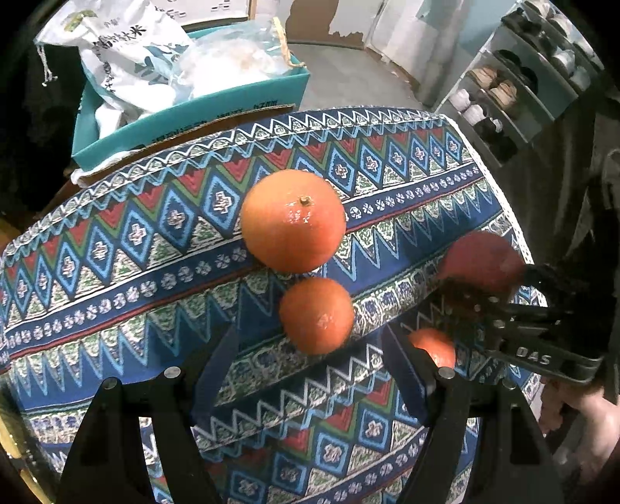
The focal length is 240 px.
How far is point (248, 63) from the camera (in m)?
0.250
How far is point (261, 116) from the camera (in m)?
0.297
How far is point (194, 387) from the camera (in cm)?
6.6
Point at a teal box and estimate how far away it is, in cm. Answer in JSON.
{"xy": [173, 119], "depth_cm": 22.0}
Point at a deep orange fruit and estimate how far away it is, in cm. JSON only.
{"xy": [293, 225], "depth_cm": 12.7}
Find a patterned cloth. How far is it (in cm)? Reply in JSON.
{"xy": [123, 280], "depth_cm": 13.5}
